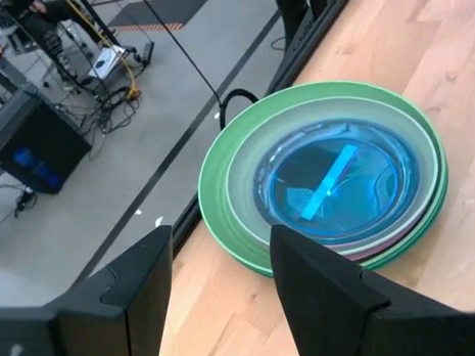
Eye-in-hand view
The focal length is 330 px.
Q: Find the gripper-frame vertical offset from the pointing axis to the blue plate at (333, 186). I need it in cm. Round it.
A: down by 6
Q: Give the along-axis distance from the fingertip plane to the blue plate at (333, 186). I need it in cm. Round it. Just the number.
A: 22
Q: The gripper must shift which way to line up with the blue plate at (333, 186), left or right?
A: right
